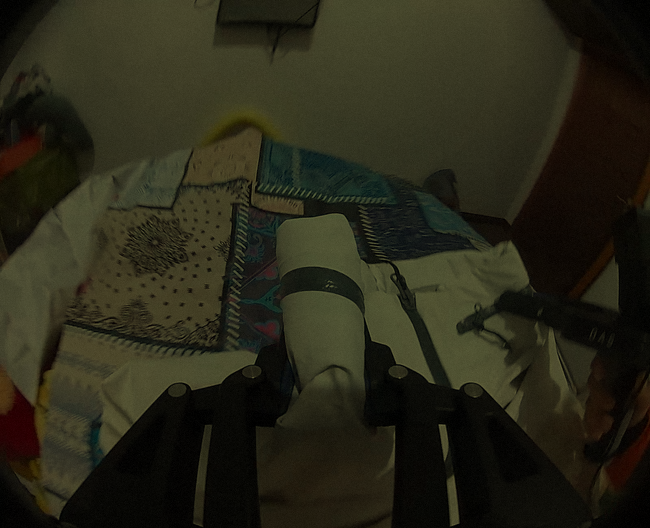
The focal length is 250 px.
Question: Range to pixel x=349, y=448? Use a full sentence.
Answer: In this image, the depth of pixel x=349, y=448 is roughly 7.2 cm.

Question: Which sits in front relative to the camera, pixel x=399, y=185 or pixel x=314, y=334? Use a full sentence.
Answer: Between pixel x=399, y=185 and pixel x=314, y=334, the one closer to the camera is pixel x=314, y=334.

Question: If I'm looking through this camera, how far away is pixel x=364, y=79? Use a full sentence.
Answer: The distance between the lens and pixel x=364, y=79 is 90.3 cm.

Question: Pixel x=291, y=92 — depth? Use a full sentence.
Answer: The z-distance from the camera to pixel x=291, y=92 is 90.3 cm.

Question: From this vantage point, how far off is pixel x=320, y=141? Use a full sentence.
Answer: Pixel x=320, y=141 has a depth from the camera of 110.8 cm.

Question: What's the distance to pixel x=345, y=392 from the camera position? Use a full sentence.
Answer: The camera is separated from pixel x=345, y=392 by 7.6 cm.

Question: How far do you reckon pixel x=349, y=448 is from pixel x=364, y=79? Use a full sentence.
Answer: The distance of pixel x=349, y=448 from pixel x=364, y=79 is about 123.1 cm.

